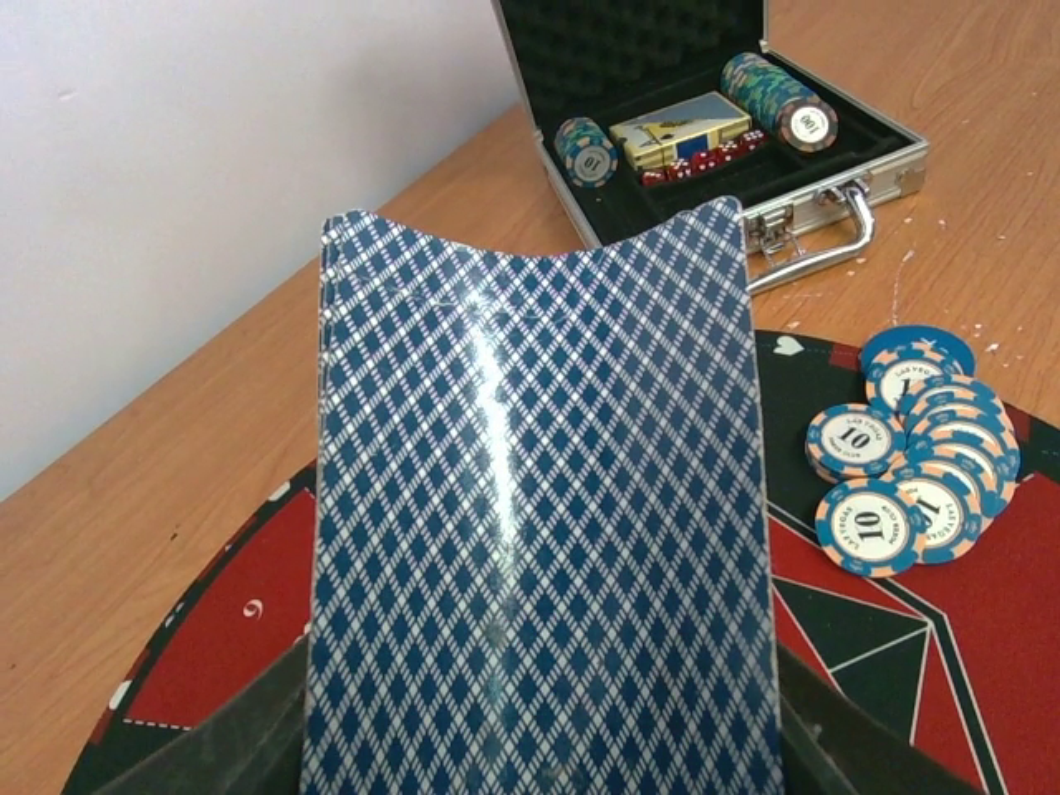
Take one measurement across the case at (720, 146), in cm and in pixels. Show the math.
Real size ≈ 27.7 cm
Edge pixels: (537, 146), (926, 146)
Apparent size = 926 - 537 = 389 px
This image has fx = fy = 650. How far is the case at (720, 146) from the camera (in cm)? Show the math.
Distance from the camera = focal length · real size / apparent size = 650 · 27.7 / 389 = 46.3 cm
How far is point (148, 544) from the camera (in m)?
0.398
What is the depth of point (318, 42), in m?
0.542
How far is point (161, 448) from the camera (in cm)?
46.3
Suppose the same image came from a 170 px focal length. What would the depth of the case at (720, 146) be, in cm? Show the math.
Distance from the camera = focal length · real size / apparent size = 170 · 27.7 / 389 = 12.1 cm
